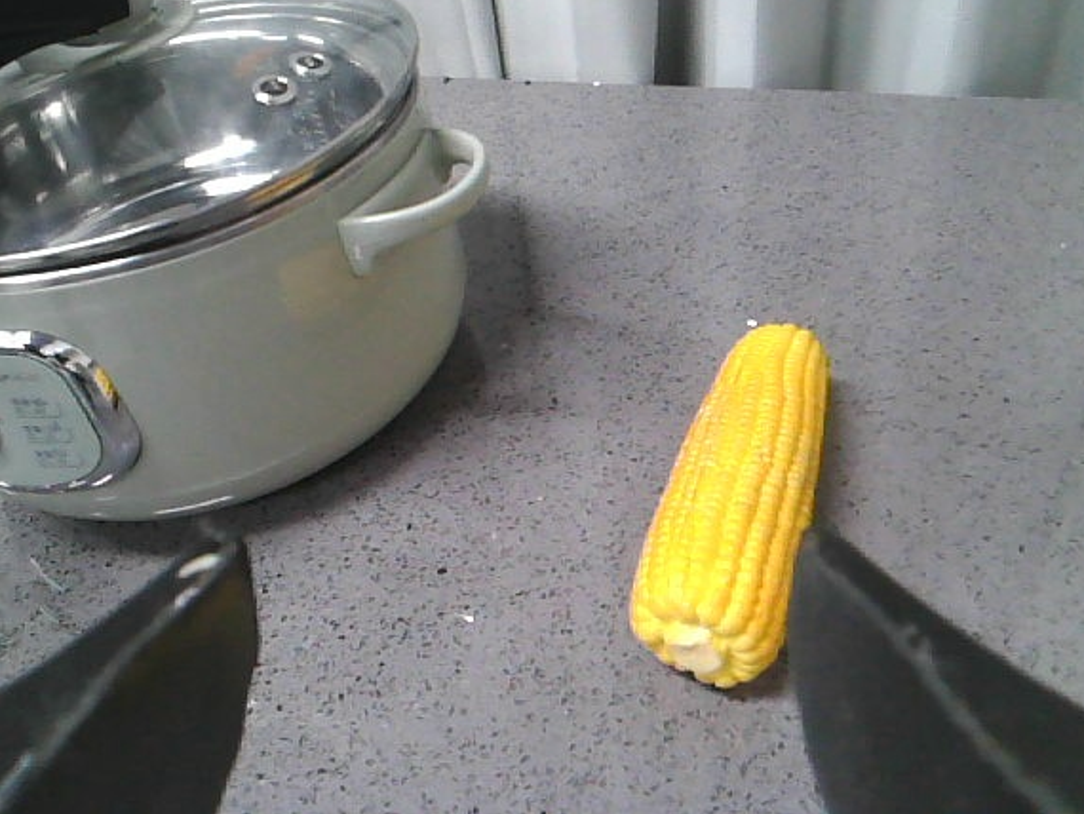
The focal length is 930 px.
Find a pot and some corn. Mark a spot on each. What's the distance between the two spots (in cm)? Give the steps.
Pot: at (187, 259), depth ≈ 30.6 cm
Corn: at (733, 516), depth ≈ 30.4 cm
Offset in the image plane ≈ 19.7 cm
Depth offset = 30.6 - 30.4 = 0.2 cm
Total distance = √(offset in the image plane² + depth offset²) = √(19.7² + 0.2²) = 19.7 cm
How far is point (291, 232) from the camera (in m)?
0.320
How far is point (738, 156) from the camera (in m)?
0.566
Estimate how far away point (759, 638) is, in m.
0.287
